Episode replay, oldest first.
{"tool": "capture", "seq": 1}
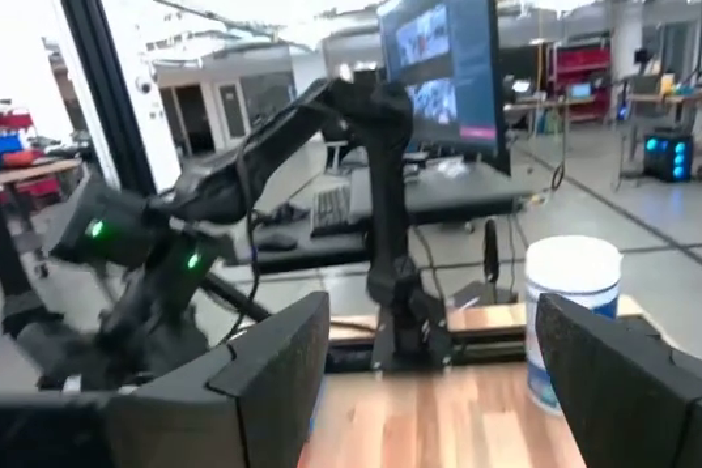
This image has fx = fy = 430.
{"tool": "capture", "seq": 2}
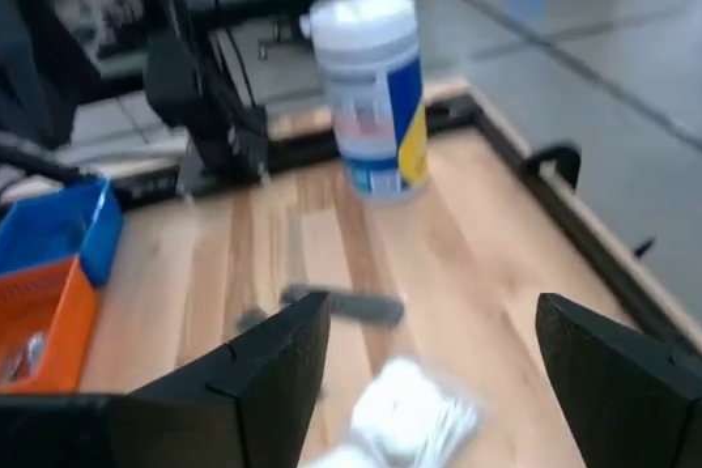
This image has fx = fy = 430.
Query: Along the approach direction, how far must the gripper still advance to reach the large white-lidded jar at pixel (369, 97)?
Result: 35.0 centimetres.
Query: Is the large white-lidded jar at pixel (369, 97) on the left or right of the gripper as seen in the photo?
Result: Left.
